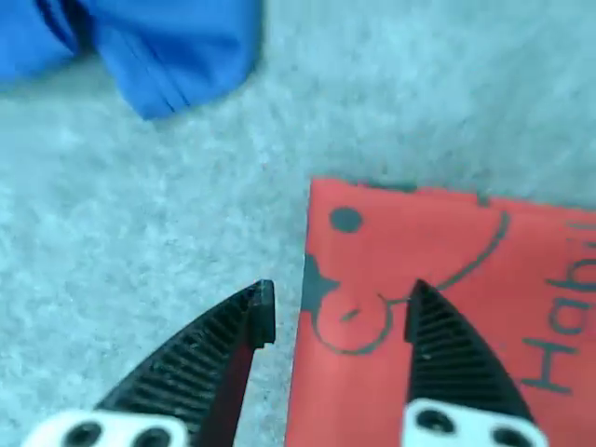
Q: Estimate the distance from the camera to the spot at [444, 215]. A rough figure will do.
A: About 148 mm
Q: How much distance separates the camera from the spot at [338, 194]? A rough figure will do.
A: About 150 mm
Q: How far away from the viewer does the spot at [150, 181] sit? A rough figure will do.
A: About 157 mm
